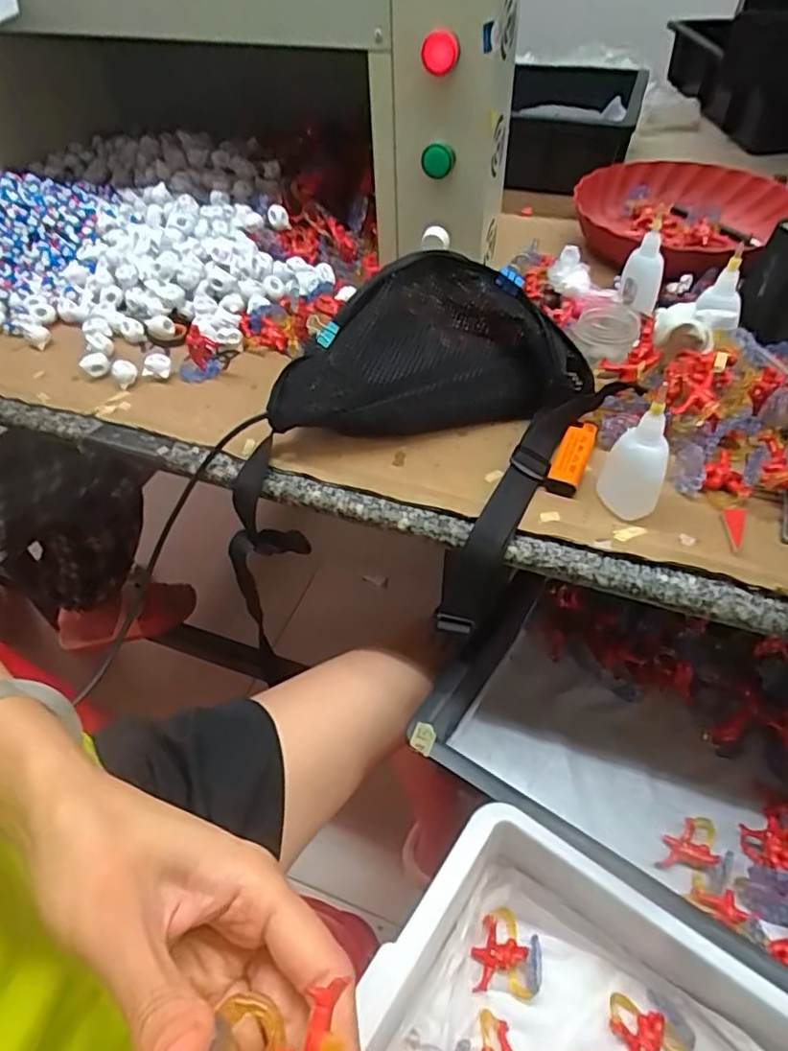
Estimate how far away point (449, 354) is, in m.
0.440
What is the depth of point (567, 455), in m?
0.470
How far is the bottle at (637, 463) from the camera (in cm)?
42.0
